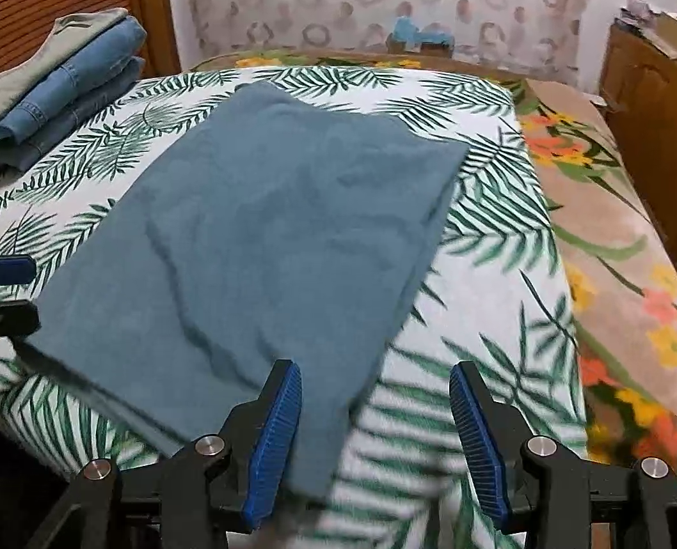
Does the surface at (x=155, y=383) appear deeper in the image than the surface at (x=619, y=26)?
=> no
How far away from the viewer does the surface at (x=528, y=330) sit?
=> ~0.175 meters
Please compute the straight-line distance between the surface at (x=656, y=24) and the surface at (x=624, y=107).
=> ~0.478 meters
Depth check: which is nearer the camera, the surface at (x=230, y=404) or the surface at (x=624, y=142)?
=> the surface at (x=230, y=404)
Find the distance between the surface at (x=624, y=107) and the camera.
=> ~1.429 meters
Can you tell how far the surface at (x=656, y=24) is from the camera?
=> ~1.076 meters
